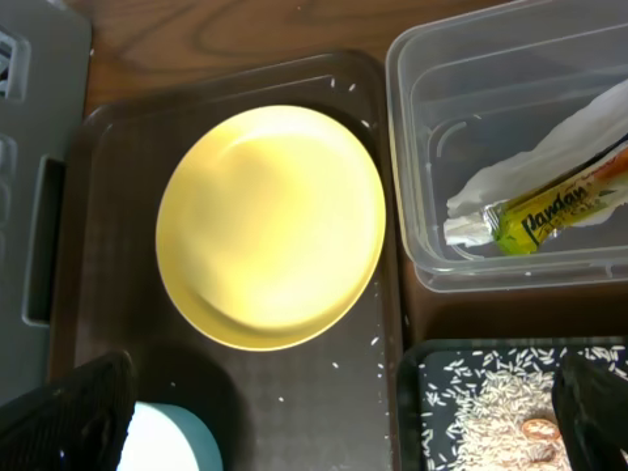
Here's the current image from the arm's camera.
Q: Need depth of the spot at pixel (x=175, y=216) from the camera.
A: approx. 35 centimeters
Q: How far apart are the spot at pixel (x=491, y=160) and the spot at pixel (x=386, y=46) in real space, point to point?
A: approx. 13 centimeters
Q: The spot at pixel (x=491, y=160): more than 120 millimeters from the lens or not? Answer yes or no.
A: yes
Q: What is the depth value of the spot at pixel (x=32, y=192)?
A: approx. 38 centimeters
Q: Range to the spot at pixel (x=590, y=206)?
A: approx. 23 centimeters
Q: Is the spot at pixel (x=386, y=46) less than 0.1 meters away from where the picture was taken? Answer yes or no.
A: no
